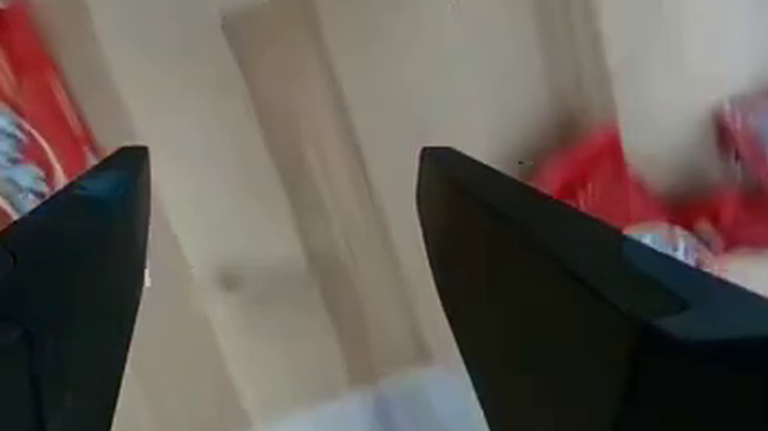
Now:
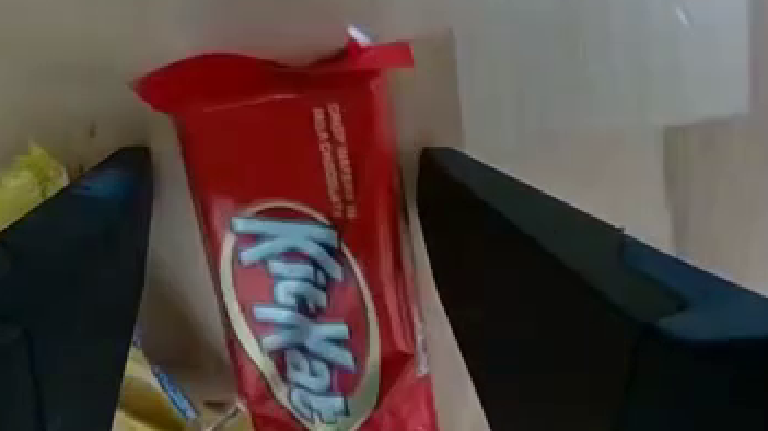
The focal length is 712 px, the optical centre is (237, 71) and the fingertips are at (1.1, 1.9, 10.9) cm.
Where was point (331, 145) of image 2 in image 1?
out of view
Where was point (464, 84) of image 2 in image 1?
[90, 9]
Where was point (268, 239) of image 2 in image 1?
out of view
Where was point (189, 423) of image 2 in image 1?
out of view
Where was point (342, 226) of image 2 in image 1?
[16, 106]
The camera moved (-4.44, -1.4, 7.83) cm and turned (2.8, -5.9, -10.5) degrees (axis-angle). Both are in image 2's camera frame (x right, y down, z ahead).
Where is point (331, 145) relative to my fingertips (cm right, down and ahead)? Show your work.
In image 1: out of view, so can't triangulate
Depth ≈ 9.1 cm
Right of the camera = (x − centre x) × depth ÷ focal length = (331 − 237) × 9.1 ÷ 712 = 1.2 cm
Down from the camera = (y − centre y) × depth ÷ focal length = (145 − 71) × 9.1 ÷ 712 = 0.9 cm
From the fingertips = (right, down, depth) − fingertips = (1.2, 0.9, 9.1) − (1.1, 1.9, 10.9) = (0.1, -1.0, -1.8) cm
If I closed now, would that point be between the fingertips? maybe
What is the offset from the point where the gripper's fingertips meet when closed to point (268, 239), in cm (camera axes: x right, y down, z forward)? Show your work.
In image 1: out of view, so can't triangulate
Depth ≈ 9.3 cm
Right of the camera = (x − centre x) × depth ÷ focal length = (268 − 237) × 9.3 ÷ 712 = 0.4 cm
Down from the camera = (y − centre y) × depth ÷ focal length = (239 − 71) × 9.3 ÷ 712 = 2.2 cm
From the fingertips = (right, down, depth) − fingertips = (0.4, 2.2, 9.3) − (1.1, 1.9, 10.9) = (-0.7, 0.3, -1.6) cm
If I closed now, would that point be between the fingertips? yes
